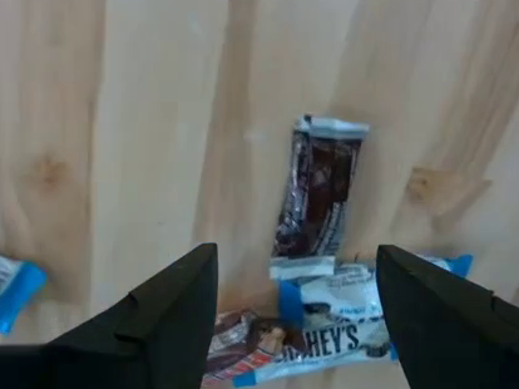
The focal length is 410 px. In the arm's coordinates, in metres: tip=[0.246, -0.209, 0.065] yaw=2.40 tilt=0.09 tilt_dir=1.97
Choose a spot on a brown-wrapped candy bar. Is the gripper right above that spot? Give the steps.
Brown-wrapped candy bar: pixel (315, 190)
Going straight down, the gripper lands at: (272, 173)
Gap right in the image ≈ 0.017 m
Gap up in the image ≈ -0.004 m
Image right, in the arm's axes = (cos(yaw), sin(yaw)) = (cos(2.40), sin(2.40)) = (-0.737, 0.675)
Image up, in the arm's axes = (-sin(yaw), cos(yaw)) = (-0.675, -0.737)
Move = gap right × image right + gap up × image up = 0.017 × (-0.737, 0.675) + (-0.004) × (-0.675, -0.737) = (-0.010, 0.014) m
Target = tip + move = (0.246, -0.209) + (-0.010, 0.014) = (0.236, -0.195) m
Distance to move = √((-0.010)² + 0.014²) = 0.017 m
Lined up (within 0.02 m)? 0.017 < 0.02, so yes
